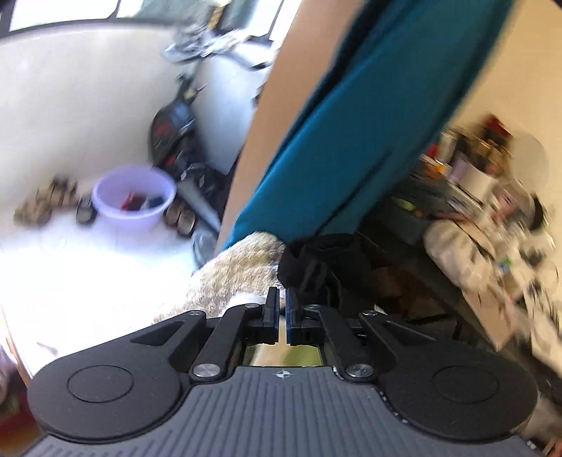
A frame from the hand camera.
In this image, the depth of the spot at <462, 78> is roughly 280 mm.
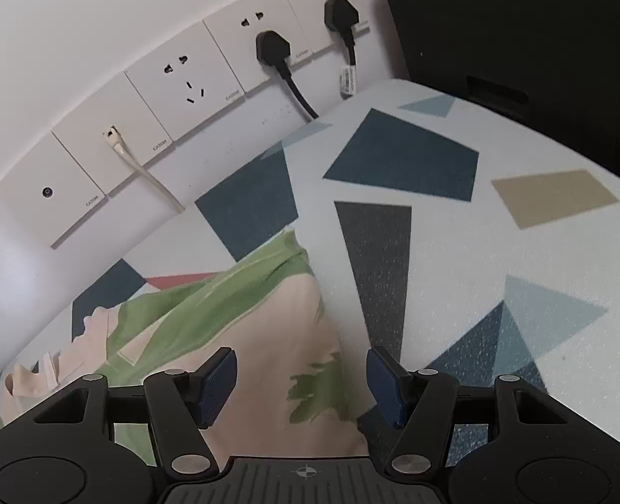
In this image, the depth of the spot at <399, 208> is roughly 265 mm.
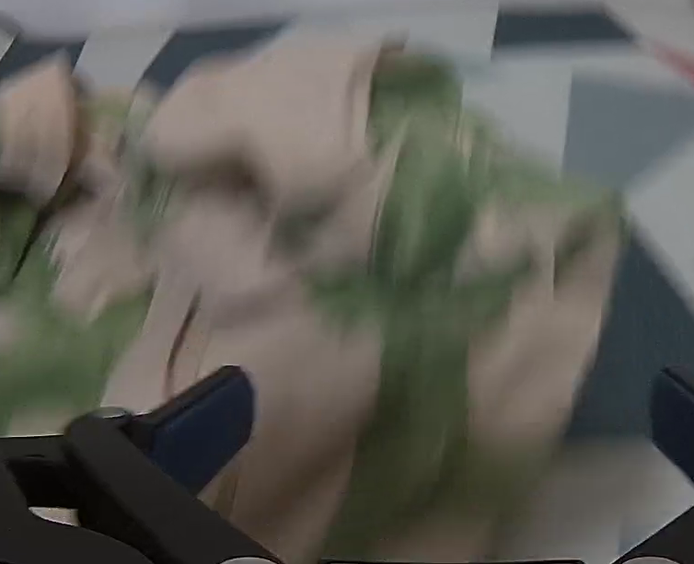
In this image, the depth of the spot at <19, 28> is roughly 575 mm.
